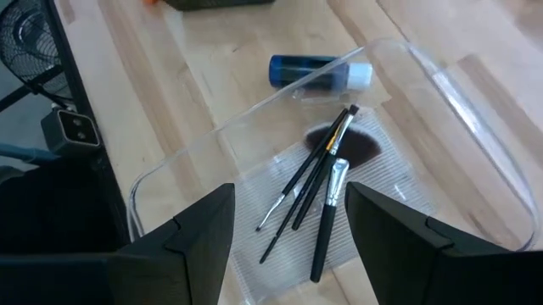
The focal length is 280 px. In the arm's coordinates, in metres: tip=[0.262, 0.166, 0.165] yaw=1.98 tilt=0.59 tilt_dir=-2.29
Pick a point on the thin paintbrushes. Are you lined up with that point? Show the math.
Thin paintbrushes: pixel (308, 183)
Where the gripper would land: (329, 199)
Error right in the image: about -0.020 m
Error up in the image: about 0.015 m
Image right, in the arm's axes = (cos(yaw), sin(yaw)) = (cos(1.98), sin(1.98)) = (-0.398, 0.917)
Image up, in the arm's axes = (-sin(yaw), cos(yaw)) = (-0.917, -0.398)
Move = error right * image right + error up * image up = -0.020 * (-0.398, 0.917) + 0.015 * (-0.917, -0.398) = (-0.006, -0.024) m
Target = tip + move = (0.262, 0.166) + (-0.006, -0.024) = (0.256, 0.142) m
Distance to move = sqrt((-0.006)^2 + (-0.024)^2) = 0.025 m
Lined up (within 0.02 m)? 0.025 >= 0.02, so no
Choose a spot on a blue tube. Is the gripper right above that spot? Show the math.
Blue tube: pixel (293, 68)
Where the gripper would land: (329, 199)
Error right in the image: about -0.029 m
Error up in the image: about 0.128 m
Image right, in the arm's axes = (cos(yaw), sin(yaw)) = (cos(1.98), sin(1.98)) = (-0.398, 0.917)
Image up, in the arm's axes = (-sin(yaw), cos(yaw)) = (-0.917, -0.398)
Move = error right * image right + error up * image up = -0.029 * (-0.398, 0.917) + 0.128 * (-0.917, -0.398) = (-0.106, -0.078) m
Target = tip + move = (0.262, 0.166) + (-0.106, -0.078) = (0.156, 0.088) m
Distance to move = sqrt((-0.106)^2 + (-0.078)^2) = 0.132 m
Lined up (within 0.02 m)? 0.132 >= 0.02, so no
